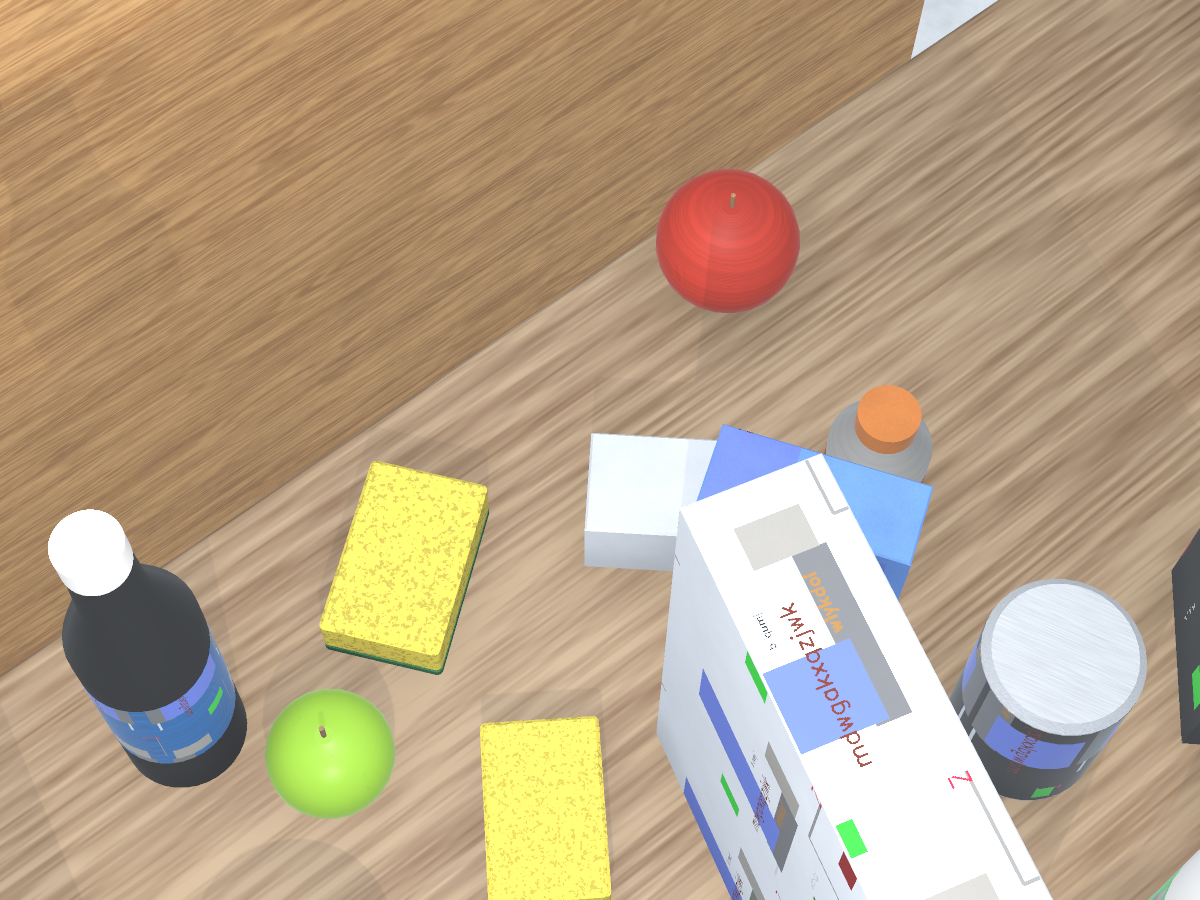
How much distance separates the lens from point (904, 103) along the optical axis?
1.200 metres

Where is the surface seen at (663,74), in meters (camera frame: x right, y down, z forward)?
(0.053, -0.312, 1.764)

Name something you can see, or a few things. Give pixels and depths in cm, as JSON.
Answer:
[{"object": "sponge", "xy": [405, 567], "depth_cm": 104.2}, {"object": "can", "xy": [1049, 685], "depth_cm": 93.6}]

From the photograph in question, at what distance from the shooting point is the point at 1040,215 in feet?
3.835

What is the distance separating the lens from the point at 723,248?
1083 millimetres

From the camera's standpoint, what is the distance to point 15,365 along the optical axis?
146.2 cm

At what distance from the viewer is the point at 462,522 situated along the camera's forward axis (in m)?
1.053

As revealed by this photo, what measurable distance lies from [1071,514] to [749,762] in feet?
1.059

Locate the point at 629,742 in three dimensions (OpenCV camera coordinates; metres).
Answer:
(0.014, 0.143, 1.037)

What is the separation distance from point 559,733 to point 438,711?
0.069m

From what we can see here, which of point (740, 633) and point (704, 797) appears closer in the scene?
point (740, 633)

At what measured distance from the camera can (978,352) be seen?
1132mm

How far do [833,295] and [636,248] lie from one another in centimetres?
11.0

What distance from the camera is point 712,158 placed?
1953 millimetres

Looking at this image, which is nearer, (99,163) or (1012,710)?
(1012,710)

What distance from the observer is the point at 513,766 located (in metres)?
1.002

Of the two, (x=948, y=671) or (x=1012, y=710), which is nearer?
(x=1012, y=710)

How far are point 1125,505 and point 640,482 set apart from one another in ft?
0.840
